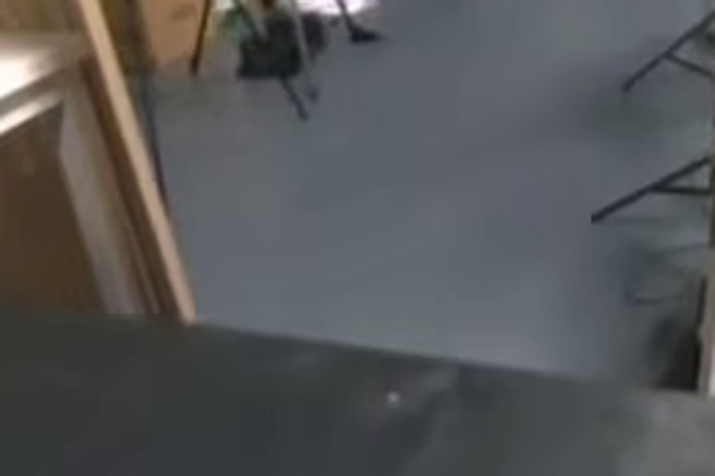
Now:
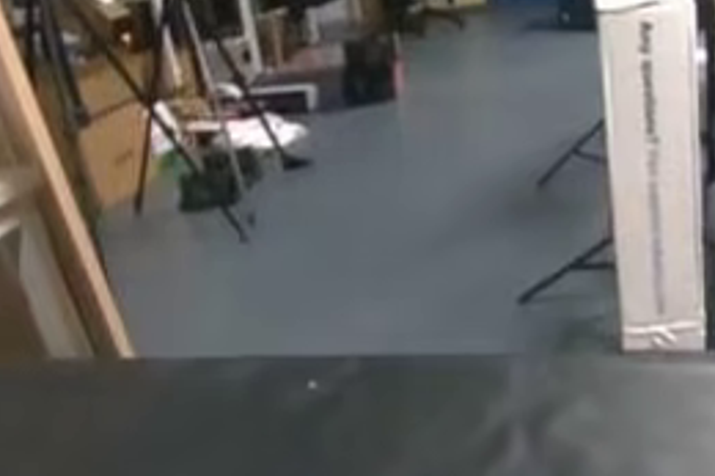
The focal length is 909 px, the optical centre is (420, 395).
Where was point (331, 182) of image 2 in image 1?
[401, 63]
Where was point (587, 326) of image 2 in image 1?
[665, 257]
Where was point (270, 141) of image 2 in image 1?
[338, 8]
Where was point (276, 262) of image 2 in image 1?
[335, 146]
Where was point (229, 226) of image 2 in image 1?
[288, 101]
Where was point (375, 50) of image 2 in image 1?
out of view
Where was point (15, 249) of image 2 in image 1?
[55, 125]
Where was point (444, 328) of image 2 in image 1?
[507, 240]
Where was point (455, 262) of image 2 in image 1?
[525, 167]
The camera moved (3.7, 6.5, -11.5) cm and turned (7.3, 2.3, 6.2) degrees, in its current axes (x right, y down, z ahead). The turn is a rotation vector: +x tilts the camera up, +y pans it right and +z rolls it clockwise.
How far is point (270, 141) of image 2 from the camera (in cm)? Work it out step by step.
In image 1: (338, 8)
Lens distortion: small
With the camera's turn undone = (338, 8) rotated by (-7.3, -2.3, -6.2) degrees = (272, 149)
Shift in y = 149 - 141 = 8 px, too small to triangulate
Estimated depth ≈ 409.2 cm
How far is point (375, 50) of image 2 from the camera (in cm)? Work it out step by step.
In image 1: out of view, so can't triangulate
Estimated depth ≈ 497.4 cm
